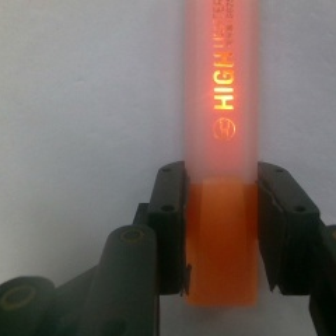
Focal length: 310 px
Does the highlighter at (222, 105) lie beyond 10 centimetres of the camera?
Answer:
No.
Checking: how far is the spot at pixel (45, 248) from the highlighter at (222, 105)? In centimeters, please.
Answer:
8.2
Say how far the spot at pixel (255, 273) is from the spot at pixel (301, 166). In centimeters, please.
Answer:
4.8
